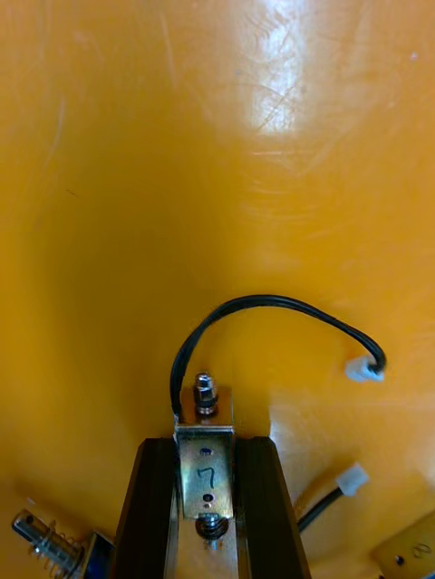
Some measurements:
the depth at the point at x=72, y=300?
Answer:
Looks like 3.4 inches.
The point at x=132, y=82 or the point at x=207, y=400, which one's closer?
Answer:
Closer: the point at x=132, y=82
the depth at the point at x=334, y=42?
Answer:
The camera is 2.8 inches from the point at x=334, y=42.
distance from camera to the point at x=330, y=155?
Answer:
I'd say 3.0 inches.
